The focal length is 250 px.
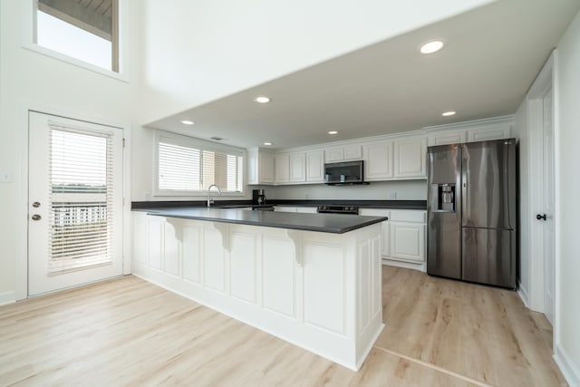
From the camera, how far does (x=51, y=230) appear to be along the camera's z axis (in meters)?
2.87

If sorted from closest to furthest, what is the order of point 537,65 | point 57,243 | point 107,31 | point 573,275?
point 573,275 < point 537,65 < point 57,243 < point 107,31

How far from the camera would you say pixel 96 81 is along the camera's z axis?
3.26 m

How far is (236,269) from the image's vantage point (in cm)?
230

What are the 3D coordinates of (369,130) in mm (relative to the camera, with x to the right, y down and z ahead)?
(1241, -993, 3918)

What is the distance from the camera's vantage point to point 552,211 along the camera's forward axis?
83.0 inches

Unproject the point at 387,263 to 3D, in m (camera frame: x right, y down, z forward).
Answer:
(1.61, 1.15, 4.14)

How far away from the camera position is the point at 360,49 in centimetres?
171

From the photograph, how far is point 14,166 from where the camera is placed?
8.66ft

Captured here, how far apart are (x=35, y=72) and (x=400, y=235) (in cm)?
506

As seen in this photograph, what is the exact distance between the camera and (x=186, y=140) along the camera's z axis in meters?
4.22

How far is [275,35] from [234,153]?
323 centimetres

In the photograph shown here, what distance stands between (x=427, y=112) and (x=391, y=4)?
1.86 m

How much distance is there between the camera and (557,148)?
5.53 ft

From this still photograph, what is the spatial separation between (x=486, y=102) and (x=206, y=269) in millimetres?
3522

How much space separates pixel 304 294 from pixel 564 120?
82.0 inches

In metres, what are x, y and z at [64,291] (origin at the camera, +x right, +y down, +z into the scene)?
(-2.66, 1.15, 2.95)

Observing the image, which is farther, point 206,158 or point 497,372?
point 206,158

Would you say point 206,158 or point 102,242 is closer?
point 102,242

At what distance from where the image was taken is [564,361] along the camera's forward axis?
159 cm

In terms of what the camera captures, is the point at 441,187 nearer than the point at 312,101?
No

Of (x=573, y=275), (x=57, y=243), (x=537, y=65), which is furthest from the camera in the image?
(x=57, y=243)

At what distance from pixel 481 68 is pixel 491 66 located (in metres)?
0.07
